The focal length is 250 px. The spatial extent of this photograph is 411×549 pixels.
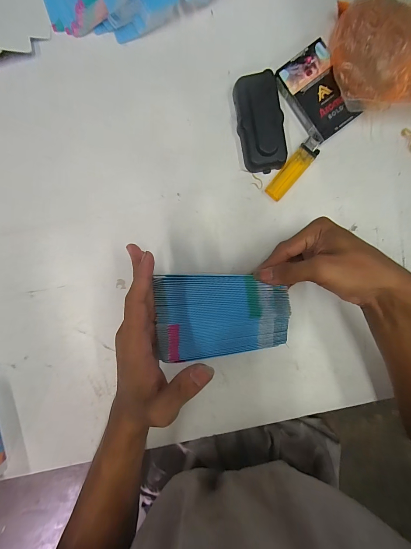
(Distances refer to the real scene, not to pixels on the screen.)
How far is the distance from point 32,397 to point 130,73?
433mm

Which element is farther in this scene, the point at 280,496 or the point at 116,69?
the point at 116,69

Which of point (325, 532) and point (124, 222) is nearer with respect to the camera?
point (325, 532)

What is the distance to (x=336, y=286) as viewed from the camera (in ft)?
0.733

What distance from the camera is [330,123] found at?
29.5 cm

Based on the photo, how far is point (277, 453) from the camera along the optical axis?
35.6 cm

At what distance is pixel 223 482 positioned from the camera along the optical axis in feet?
0.984

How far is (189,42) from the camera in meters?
0.298

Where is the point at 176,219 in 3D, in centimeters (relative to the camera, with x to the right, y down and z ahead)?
(-3.7, -7.0, 32.3)

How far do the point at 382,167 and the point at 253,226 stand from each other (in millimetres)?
176

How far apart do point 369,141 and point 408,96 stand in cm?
5.9

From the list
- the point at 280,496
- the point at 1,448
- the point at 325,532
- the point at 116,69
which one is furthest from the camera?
the point at 1,448

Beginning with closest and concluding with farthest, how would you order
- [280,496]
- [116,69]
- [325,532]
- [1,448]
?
1. [325,532]
2. [280,496]
3. [116,69]
4. [1,448]

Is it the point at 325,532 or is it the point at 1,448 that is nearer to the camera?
the point at 325,532

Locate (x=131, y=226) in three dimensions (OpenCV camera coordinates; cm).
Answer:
(-9.5, -6.1, 32.3)

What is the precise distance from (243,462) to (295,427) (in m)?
0.094

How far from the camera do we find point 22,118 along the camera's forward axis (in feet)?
1.003

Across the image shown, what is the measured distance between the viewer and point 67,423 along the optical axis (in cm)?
34.7

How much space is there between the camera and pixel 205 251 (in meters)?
0.326

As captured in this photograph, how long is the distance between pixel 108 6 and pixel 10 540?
180.1 centimetres

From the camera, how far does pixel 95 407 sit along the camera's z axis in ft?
1.127

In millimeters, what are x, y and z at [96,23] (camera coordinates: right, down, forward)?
(-125, -286, 287)
